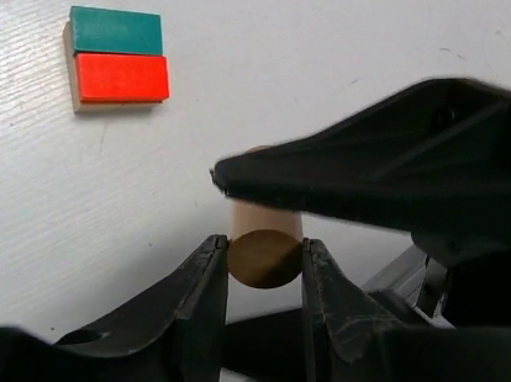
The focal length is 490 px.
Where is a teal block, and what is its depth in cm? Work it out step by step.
Location: (99, 30)
Opposite edges: (71, 29), (160, 32)
Apparent span = sqrt((160 - 71)**2 + (32 - 29)**2) = 89 px
Physical span ~ 4.9 cm
Distance = focal length * physical span / apparent span = 490 * 4.9 / 89 = 27.0 cm
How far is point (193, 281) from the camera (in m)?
0.104
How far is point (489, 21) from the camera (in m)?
0.493
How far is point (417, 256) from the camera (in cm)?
44.6
